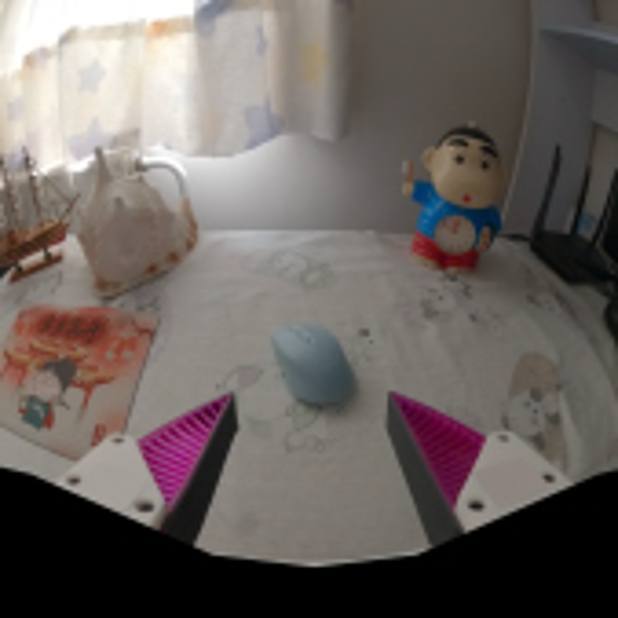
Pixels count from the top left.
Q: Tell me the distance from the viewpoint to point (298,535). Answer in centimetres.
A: The camera is 19.8 centimetres from point (298,535).
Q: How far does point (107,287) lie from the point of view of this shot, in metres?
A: Depth: 0.377 metres.
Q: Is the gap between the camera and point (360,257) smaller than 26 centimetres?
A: No
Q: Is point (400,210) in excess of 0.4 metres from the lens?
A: Yes
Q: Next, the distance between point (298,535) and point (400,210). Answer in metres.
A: approx 0.733 metres
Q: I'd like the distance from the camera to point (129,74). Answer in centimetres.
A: Approximately 48.2 centimetres.
